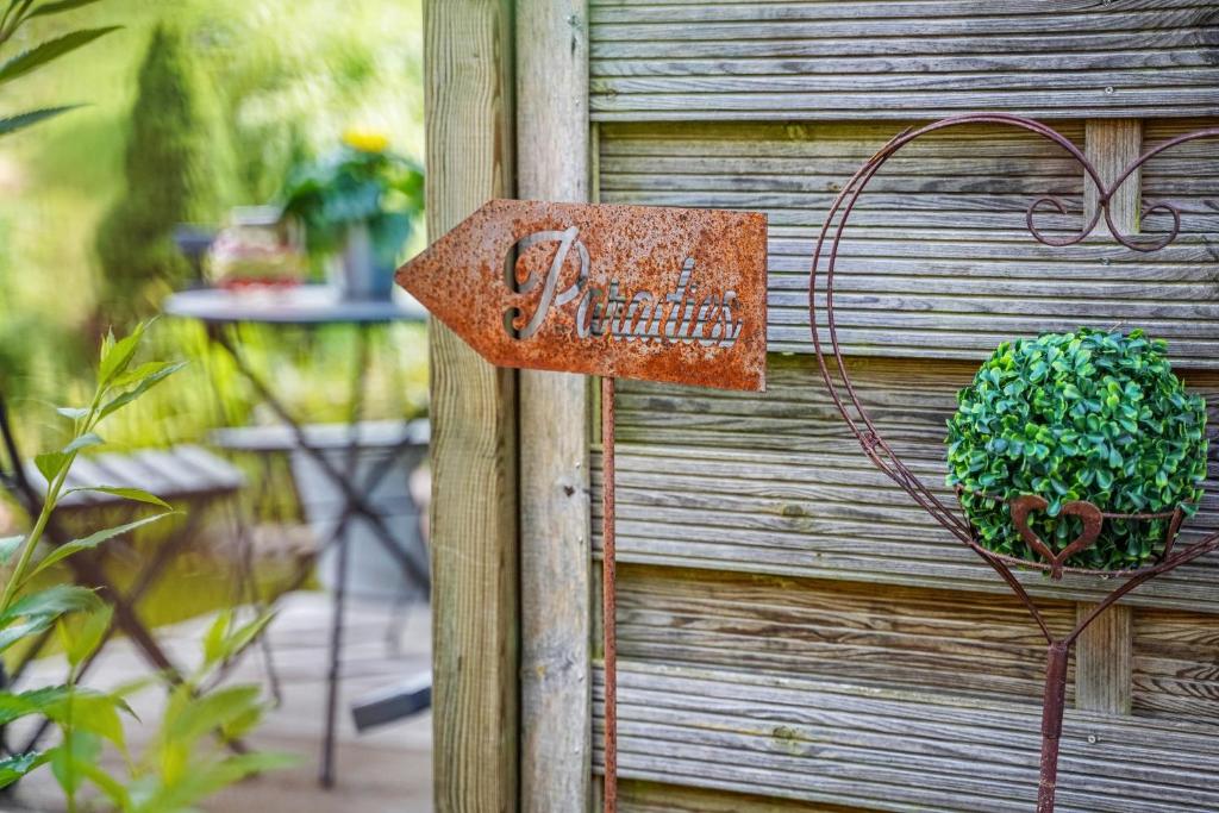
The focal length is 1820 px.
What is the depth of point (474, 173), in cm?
163.3
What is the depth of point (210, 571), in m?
3.575
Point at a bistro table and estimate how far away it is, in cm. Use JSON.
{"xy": [344, 479], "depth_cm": 284.5}
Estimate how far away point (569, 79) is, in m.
1.621
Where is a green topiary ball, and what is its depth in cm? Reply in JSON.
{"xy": [1079, 443], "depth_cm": 131.7}
